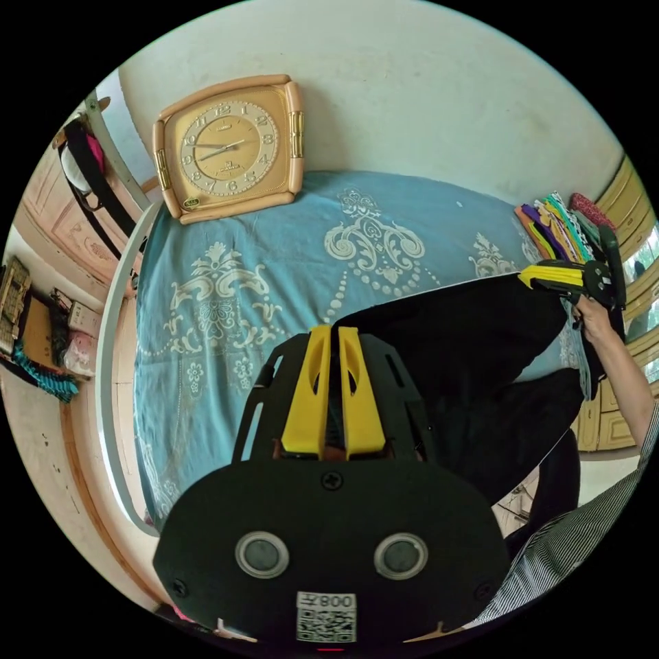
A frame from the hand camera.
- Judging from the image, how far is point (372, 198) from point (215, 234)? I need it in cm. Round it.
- 43 cm
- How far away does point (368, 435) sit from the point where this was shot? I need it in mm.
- 64 mm
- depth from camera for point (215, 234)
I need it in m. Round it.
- 0.40 m
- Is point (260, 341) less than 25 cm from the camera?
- nope
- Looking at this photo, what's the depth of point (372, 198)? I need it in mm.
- 458 mm
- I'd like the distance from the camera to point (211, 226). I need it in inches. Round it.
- 16 in
